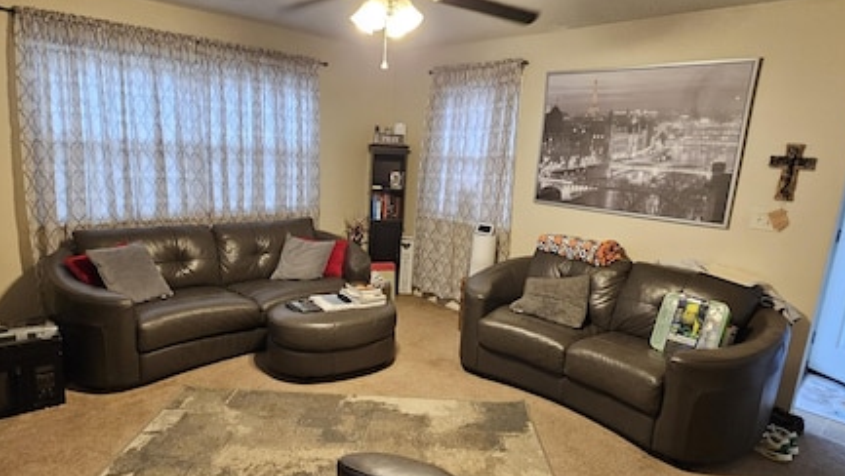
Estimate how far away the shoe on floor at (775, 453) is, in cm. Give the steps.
Endpoints: (755, 451), (796, 455)
True span ≈ 21.7 cm
Span in the image = √((796 − 755)² + (455 − 451)²) = 41 px
Focal length ≈ 520 px
Distance = focal length × true span / span in the image = 520 × 21.7 / 41 = 275.2 cm
